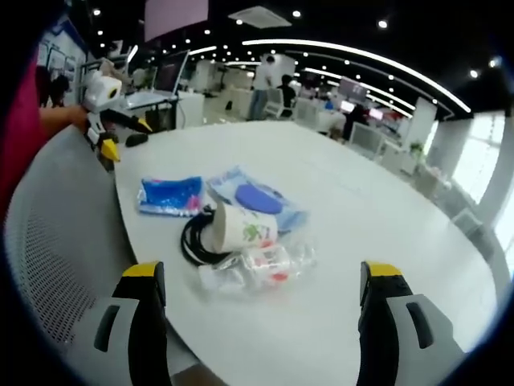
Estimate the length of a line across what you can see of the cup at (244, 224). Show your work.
True span ≈ 5.5 cm
Edges: (244, 208), (244, 248)
Apparent span = 248 - 208 = 40 px
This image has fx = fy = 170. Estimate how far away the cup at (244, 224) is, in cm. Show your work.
Depth = focal length · true span / apparent span = 170 · 5.5 / 40 = 23.4 cm
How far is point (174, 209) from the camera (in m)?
0.295
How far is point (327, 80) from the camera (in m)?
4.347
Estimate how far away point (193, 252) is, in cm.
23.5
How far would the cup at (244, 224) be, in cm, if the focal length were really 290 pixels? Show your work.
Depth = focal length · true span / apparent span = 290 · 5.5 / 40 = 39.9 cm
